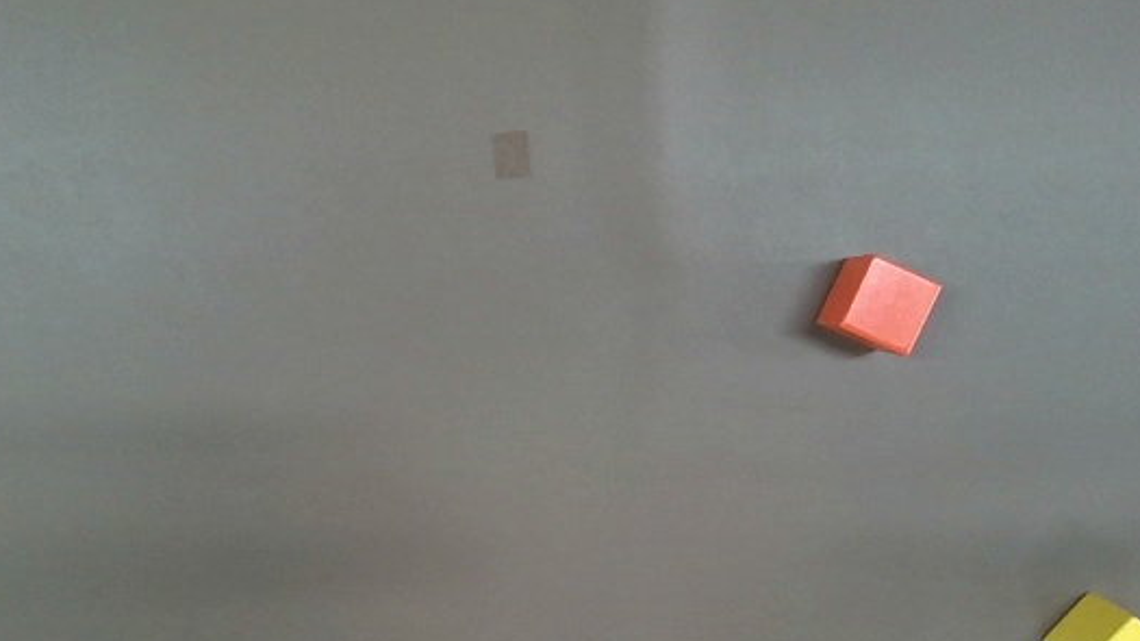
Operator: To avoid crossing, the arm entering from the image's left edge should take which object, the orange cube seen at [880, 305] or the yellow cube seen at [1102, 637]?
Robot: the orange cube
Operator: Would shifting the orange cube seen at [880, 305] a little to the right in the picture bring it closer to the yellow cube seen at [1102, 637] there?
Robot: yes
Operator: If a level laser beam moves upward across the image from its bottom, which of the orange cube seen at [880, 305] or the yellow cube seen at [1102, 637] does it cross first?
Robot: the yellow cube
